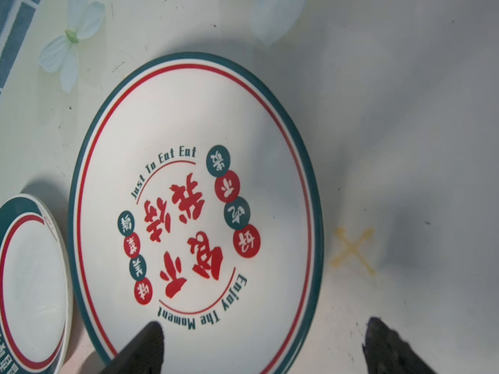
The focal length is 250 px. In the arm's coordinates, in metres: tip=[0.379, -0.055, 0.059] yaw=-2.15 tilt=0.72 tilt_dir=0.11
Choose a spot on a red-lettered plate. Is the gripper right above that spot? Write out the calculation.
Red-lettered plate: pixel (195, 209)
Spot straight below the gripper: (295, 298)
Gap right in the image: about -0.072 m
Gap up in the image: about 0.044 m
Image right, in the arm's axes = (cos(yaw), sin(yaw)) = (cos(-2.15), sin(-2.15)) = (-0.547, -0.837)
Image up, in the arm's axes = (-sin(yaw), cos(yaw)) = (0.837, -0.547)
Move = gap right * image right + gap up * image up = -0.072 * (-0.547, -0.837) + 0.044 * (0.837, -0.547) = (0.076, 0.036) m
Target = tip + move = (0.379, -0.055) + (0.076, 0.036) = (0.455, -0.019) m
Distance to move = sqrt(0.076^2 + 0.036^2) = 0.084 m
Lined up (within 0.02 m)? 0.084 >= 0.02, so no
